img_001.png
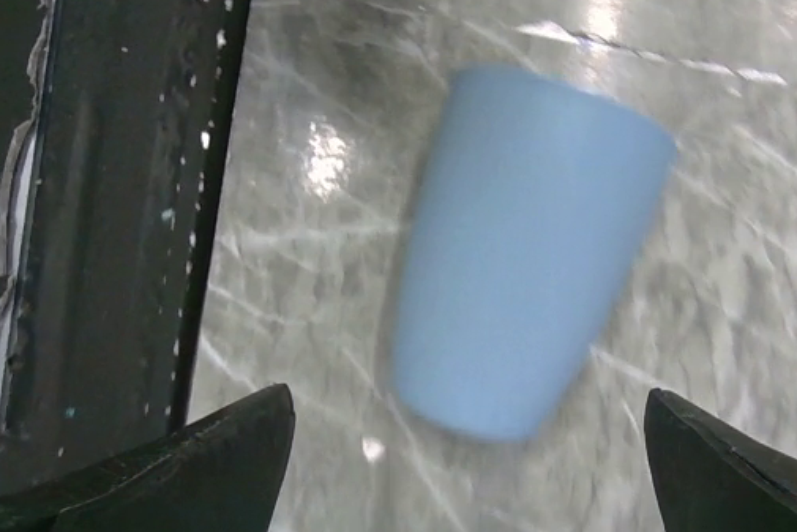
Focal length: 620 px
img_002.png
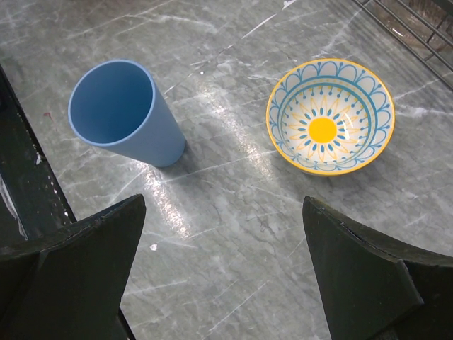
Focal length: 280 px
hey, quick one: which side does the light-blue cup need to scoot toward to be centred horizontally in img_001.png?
Left.
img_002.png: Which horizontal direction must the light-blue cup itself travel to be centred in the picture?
Right.
